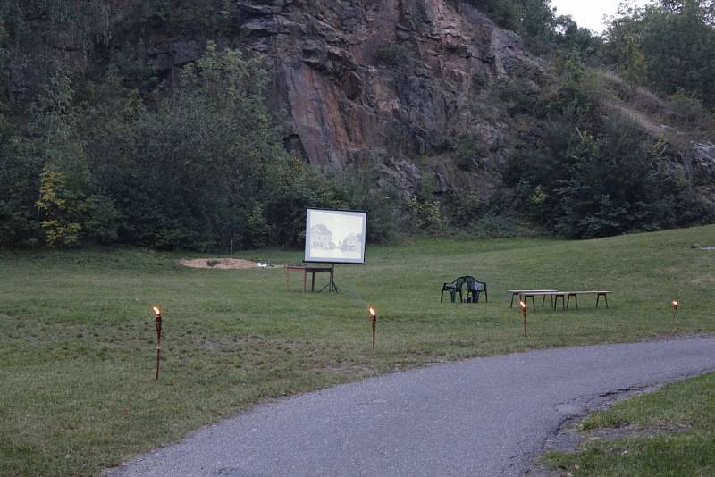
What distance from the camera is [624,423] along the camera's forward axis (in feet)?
30.3

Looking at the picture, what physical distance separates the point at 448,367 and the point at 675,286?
615 inches

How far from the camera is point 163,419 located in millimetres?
9492

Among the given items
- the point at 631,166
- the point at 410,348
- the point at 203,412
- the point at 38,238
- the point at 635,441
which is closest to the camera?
the point at 635,441

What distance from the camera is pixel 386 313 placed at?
66.2 feet

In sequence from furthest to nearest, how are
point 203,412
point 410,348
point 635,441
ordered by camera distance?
point 410,348, point 203,412, point 635,441

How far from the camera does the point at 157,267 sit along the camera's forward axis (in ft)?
111

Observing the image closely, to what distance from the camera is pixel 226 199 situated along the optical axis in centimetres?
4319

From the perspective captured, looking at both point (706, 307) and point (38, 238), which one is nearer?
point (706, 307)

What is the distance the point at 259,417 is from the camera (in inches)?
384

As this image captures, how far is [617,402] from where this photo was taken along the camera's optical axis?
10758 mm

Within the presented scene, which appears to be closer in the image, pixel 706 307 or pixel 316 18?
pixel 706 307

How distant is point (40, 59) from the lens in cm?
3875

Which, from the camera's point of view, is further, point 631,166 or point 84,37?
point 631,166

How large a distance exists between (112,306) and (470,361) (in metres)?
10.0

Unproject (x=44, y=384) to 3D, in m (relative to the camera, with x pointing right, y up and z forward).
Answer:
(-4.60, -2.15, 11.06)

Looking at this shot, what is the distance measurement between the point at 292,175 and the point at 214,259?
1275cm

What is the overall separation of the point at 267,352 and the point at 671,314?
508 inches

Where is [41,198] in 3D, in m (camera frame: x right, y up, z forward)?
(-15.45, 1.95, 36.81)

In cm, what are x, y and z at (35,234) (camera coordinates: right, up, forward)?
(-1558, 19, 3641)

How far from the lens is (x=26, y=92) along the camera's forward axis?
153ft

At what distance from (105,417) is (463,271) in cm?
2249

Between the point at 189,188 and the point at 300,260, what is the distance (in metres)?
7.85
